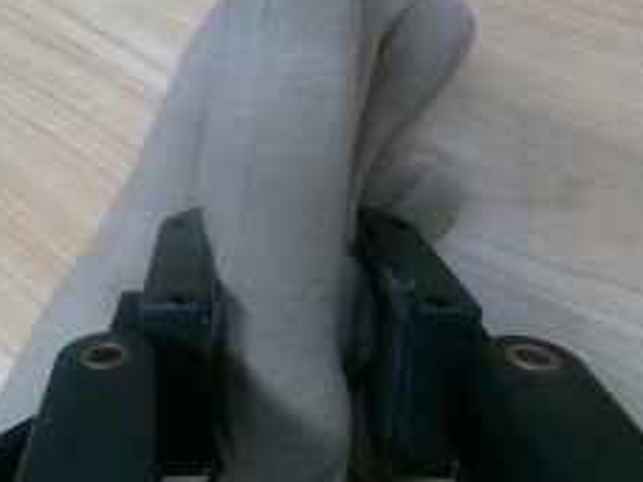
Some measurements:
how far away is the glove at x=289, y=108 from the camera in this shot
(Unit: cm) 8.3 centimeters.
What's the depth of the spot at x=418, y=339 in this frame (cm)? 7.7 centimeters.
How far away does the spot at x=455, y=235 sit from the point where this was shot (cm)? 13.1 centimeters.
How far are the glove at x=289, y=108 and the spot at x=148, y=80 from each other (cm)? 9.7 centimeters.
